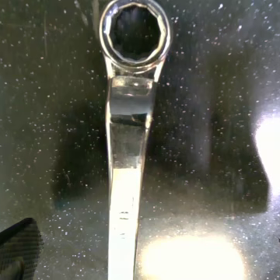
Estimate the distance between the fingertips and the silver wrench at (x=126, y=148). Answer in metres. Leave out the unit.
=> 0.036
